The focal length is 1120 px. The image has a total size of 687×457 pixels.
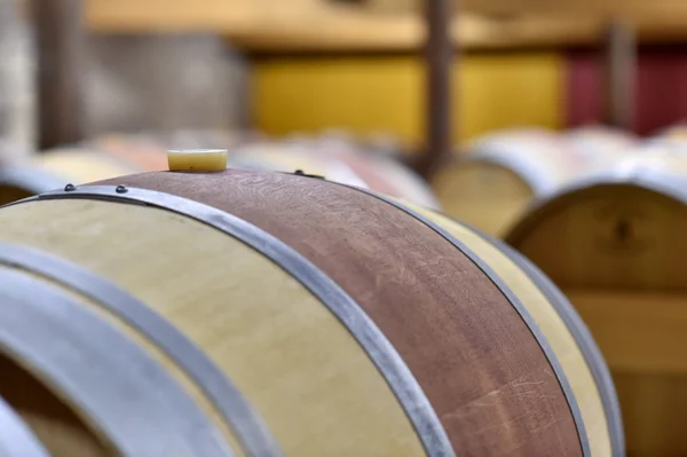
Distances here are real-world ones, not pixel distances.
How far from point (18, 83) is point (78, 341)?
11423mm

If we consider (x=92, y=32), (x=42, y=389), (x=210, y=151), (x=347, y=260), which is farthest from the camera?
(x=92, y=32)

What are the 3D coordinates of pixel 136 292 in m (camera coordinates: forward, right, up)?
(1.27, -0.24, -0.07)

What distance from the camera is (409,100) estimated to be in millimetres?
16859

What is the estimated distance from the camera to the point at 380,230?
1567 millimetres

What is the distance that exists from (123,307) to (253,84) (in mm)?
16892

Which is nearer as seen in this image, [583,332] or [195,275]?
[195,275]

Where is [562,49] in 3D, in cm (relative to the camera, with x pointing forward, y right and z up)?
(1630, 320, 261)

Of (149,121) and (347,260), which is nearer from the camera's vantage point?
(347,260)

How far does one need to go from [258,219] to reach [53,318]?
1.16 ft

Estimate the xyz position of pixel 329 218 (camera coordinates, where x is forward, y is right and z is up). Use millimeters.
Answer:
(1535, -20, 14)

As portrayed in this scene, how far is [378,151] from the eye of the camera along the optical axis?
32.6 feet

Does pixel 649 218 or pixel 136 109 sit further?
pixel 136 109

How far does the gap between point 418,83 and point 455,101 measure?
27.3 ft

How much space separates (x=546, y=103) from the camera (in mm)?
16375

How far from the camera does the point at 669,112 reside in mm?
16594

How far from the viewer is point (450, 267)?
1.60 metres

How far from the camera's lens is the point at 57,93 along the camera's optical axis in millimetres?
6359

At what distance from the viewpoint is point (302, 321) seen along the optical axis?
4.30 feet

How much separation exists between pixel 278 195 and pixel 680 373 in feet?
4.79

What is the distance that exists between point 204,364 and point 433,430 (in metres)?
0.30

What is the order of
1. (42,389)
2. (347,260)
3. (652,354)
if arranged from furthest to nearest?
(652,354) > (347,260) > (42,389)

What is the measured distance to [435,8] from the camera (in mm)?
8180
